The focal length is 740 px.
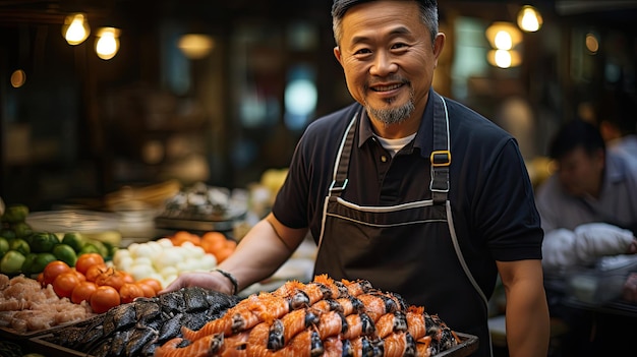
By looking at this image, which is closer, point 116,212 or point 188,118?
point 116,212

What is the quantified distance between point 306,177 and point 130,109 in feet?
23.5

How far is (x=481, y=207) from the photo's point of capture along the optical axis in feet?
7.84

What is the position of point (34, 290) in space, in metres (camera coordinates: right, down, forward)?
(-1.01, 0.40, 2.61)

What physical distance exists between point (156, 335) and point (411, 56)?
1.15 meters

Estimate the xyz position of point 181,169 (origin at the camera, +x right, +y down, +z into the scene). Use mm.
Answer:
(-1819, -122, 9812)

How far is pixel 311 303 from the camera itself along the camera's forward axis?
203 cm

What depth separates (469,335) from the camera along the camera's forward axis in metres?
2.33

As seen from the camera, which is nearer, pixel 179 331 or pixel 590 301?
pixel 179 331

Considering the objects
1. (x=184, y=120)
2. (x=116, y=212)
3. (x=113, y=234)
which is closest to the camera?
(x=113, y=234)

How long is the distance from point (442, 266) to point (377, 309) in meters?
0.45

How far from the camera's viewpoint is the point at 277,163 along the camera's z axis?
11164mm

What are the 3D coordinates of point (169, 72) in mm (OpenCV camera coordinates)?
(-2166, -1538, 10727)

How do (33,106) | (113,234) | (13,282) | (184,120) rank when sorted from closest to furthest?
(13,282) → (113,234) → (33,106) → (184,120)

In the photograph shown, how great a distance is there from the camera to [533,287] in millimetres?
2352

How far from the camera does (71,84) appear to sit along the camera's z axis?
484 centimetres

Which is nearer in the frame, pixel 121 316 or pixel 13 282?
pixel 121 316

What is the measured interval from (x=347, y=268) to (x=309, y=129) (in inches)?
23.4

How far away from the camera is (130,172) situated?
9.12 m

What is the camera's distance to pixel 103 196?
16.4 ft

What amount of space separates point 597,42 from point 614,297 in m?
2.86

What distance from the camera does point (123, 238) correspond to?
378 cm

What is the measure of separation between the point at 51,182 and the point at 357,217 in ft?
16.9
